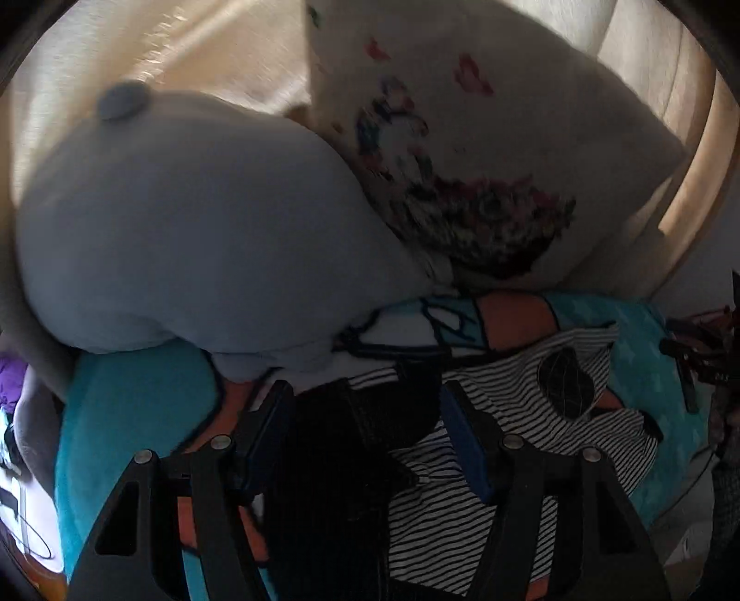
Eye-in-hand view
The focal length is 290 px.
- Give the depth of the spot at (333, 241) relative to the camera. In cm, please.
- ~19.3 centimetres
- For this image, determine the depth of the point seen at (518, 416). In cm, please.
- ~21.7 centimetres
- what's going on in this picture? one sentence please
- a two-jawed gripper is pointed at a rounded seat holding a plump grey plush, a pale pillow with a floral design, a teal patterned blanket and some black and striped clothing.
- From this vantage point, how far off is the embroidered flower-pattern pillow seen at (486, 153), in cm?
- ~15.3 centimetres
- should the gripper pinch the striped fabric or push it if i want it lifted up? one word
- pinch
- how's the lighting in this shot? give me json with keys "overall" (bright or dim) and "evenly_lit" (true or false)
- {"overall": "dim", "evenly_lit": false}
